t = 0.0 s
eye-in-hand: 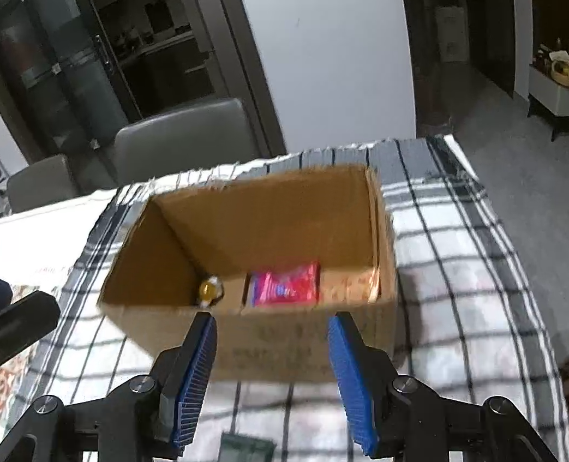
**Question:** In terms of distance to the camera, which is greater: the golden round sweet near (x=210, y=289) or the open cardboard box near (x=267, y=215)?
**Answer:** I think the golden round sweet.

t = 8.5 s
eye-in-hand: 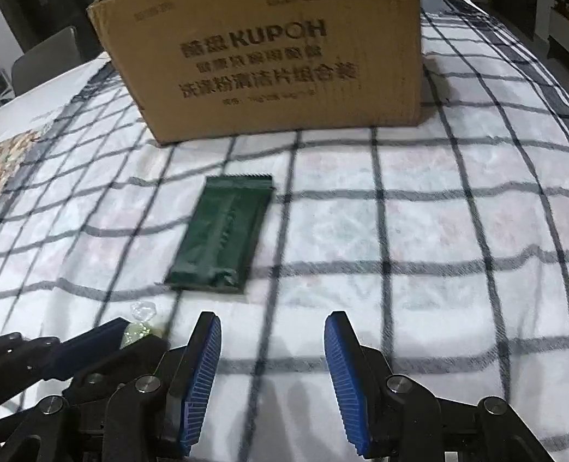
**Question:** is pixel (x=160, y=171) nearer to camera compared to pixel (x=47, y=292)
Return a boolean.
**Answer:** False

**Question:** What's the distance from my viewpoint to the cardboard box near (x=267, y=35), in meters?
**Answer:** That's 0.194 m.

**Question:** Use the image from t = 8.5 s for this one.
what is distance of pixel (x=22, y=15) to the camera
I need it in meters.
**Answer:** 1.205 m, roughly.

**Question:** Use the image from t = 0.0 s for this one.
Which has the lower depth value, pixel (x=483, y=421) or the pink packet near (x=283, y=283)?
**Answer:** Pixel (x=483, y=421) is in front.

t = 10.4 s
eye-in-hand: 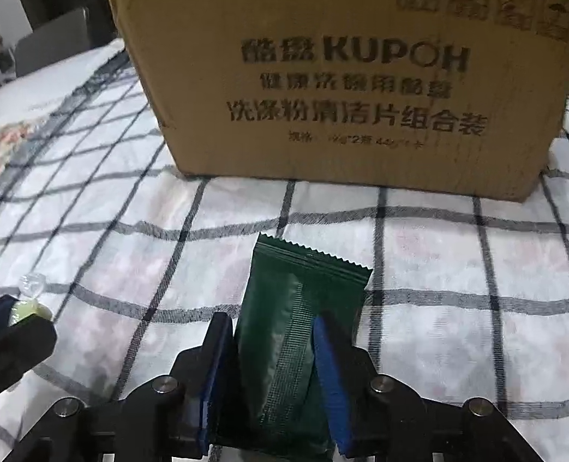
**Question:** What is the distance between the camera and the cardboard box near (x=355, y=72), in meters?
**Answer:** 0.138 m, roughly.

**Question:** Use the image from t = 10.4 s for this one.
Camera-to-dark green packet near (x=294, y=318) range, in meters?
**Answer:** It's about 0.123 m away.

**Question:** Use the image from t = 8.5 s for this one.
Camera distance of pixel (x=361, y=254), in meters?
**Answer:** About 0.185 m.

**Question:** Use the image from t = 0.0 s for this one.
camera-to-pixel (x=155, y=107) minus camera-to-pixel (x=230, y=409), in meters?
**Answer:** Estimated 2.890 m.

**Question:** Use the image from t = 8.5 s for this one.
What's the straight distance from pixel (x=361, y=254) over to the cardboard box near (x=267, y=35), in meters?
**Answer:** 0.152 m

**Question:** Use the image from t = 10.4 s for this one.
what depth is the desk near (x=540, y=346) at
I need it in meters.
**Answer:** Maybe 0.120 m.

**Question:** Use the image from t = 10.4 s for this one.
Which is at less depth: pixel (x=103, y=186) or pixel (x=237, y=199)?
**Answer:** Going with pixel (x=237, y=199).

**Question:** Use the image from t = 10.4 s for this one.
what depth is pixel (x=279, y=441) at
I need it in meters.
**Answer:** 0.101 m.

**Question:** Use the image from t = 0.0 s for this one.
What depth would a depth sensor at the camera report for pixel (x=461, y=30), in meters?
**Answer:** About 2.503 m from the camera.

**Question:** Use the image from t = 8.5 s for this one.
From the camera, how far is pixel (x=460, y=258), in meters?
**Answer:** The depth is 0.169 m.

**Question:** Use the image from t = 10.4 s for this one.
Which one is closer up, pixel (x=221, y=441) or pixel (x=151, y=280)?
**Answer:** Pixel (x=221, y=441) is nearer.

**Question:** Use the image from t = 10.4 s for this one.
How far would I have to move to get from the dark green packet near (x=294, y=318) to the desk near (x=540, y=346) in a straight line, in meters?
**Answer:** I get 0.121 m.

